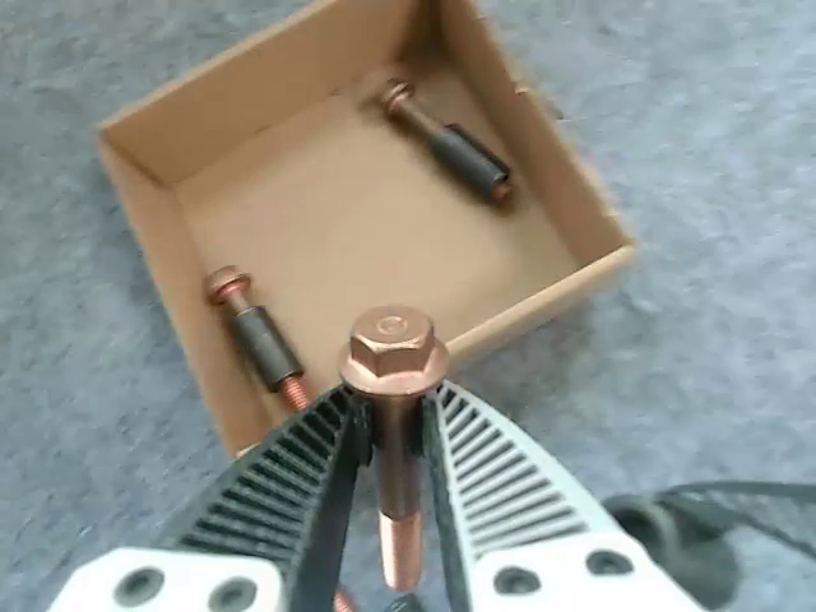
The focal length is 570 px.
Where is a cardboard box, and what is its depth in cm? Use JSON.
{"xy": [262, 165], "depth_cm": 27.8}
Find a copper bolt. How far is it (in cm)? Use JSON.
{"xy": [392, 360], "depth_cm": 10.9}
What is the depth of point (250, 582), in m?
0.068
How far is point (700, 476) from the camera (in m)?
0.223
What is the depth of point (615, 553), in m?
0.072
